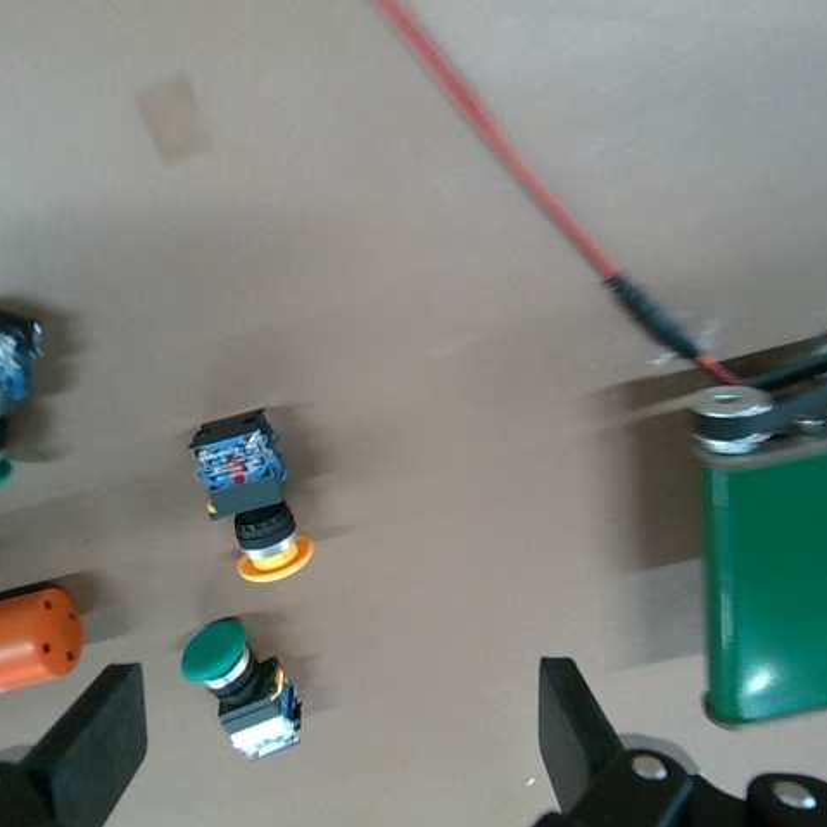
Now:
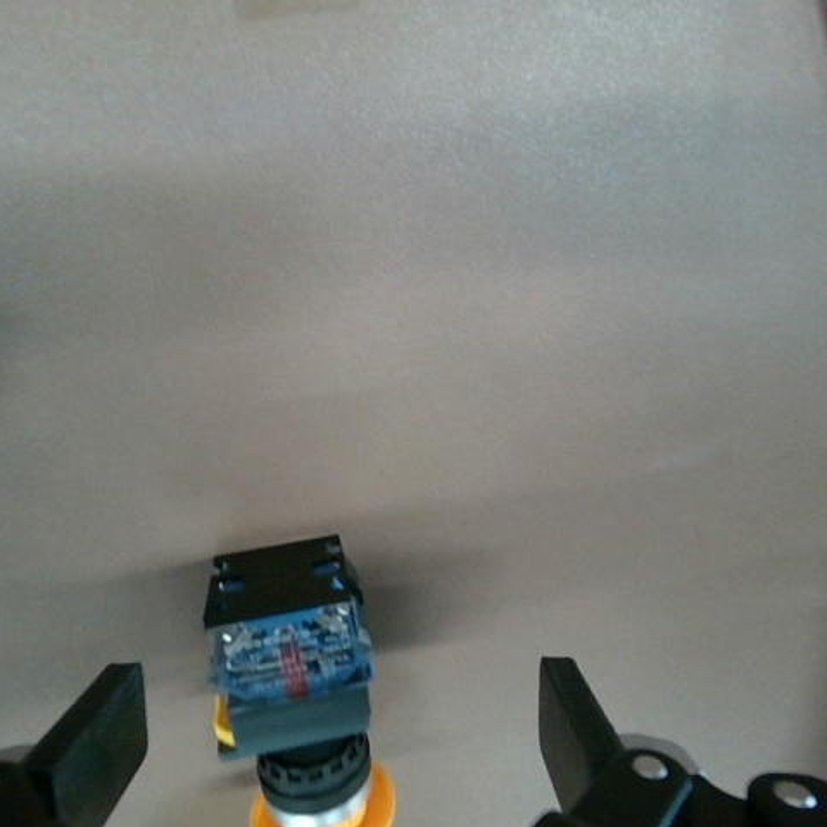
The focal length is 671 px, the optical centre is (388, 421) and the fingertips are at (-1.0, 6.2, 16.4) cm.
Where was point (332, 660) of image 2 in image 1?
[252, 463]
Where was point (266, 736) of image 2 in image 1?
[230, 506]
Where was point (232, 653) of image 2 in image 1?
[203, 461]
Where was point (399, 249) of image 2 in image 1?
[270, 253]
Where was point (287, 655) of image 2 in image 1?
[230, 461]
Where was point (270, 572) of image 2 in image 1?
[224, 425]
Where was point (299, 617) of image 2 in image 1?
[233, 441]
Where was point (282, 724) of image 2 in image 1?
[236, 499]
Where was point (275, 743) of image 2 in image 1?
[235, 509]
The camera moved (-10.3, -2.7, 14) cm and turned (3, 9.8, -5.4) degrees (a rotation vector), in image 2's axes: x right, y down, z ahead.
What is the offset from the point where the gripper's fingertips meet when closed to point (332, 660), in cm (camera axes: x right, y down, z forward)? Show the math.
In image 1: (252, 463)
Lens distortion: small
Without the rotation = (252, 463) rotated by (-3, -9.8, 5.4) degrees = (121, 482)
Shift in x = 121 - 332 = -211 px
Pixels from centre = 121 - 388 = -267 px
Depth = (focal length · move right - pixels from centre · move ahead) / shift = (671 · (-10.3) - (-267) · 14) / (-211) = (-6911.3 - (-3738)) / (-211) = -3173.3 / (-211) = 15.0 cm
Right of the camera = (x - centre x) · depth / focal length = (332 - 388) · 15.0 / 671 = -1.3 cm
Down from the camera = (y - centre y) · depth / focal length = (660 - 421) · 15.0 / 671 = 5.3 cm
From the fingertips = (right, down, depth) - fingertips = (-1.3, 5.3, 15.0) - (-1.0, 6.2, 16.4) = (-0.3, -0.9, -1.4) cm
Between the fingers? yes
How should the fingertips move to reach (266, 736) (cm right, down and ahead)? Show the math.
In image 1: (230, 506)
Lens distortion: small
Without the rotation = (230, 506) rotated by (-3, -9.8, 5.4) degrees = (91, 526)
Shift in y = 526 - 736 = -210 px
Pixels from centre = 526 - 421 = 105 px
Depth = (focal length · move down - pixels from centre · move ahead) / shift = (671 · (-2.7) - 105 · 14) / (-210) = (-1811.7 - 1470) / (-210) = -3281.7 / (-210) = 15.6 cm
Right of the camera = (x - centre x) · depth / focal length = (266 - 388) · 15.6 / 671 = -2.8 cm
Down from the camera = (y - centre y) · depth / focal length = (736 - 421) · 15.6 / 671 = 7.3 cm
From the fingertips = (right, down, depth) - fingertips = (-2.8, 7.3, 15.6) - (-1.0, 6.2, 16.4) = (-1.8, 1.1, -0.8) cm
Between the fingers? maybe
